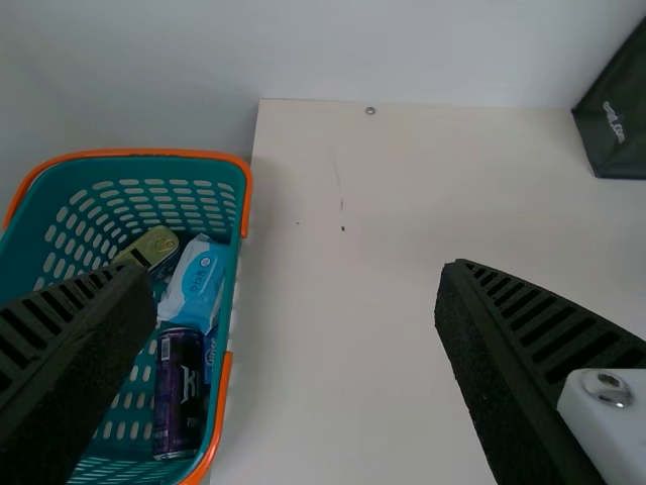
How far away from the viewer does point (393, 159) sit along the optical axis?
552mm

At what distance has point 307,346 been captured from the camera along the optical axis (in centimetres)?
43.5

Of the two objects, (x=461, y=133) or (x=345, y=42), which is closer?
(x=345, y=42)

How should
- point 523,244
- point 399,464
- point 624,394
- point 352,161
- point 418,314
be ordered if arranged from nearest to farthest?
point 624,394, point 399,464, point 418,314, point 523,244, point 352,161

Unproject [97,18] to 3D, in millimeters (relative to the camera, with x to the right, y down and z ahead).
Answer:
(-284, -273, 490)

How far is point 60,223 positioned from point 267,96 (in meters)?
0.331

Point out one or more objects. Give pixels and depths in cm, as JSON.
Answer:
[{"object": "purple can", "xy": [179, 389], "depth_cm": 48.6}, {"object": "packet", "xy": [196, 283], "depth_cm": 55.7}, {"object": "basket", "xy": [245, 202], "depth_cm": 44.0}]

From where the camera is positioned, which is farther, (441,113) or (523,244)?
(441,113)

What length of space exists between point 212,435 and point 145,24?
1.593ft

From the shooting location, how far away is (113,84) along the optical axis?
1.899 ft

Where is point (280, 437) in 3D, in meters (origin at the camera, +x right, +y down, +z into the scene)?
(-0.043, 0.202, 0.395)

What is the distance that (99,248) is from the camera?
21.99 inches

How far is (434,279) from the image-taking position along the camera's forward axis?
47.3 cm

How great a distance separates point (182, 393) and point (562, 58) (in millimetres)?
662

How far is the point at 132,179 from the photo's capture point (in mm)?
529

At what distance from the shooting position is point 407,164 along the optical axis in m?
0.549

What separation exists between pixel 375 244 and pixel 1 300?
0.418 metres

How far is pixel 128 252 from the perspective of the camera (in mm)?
578
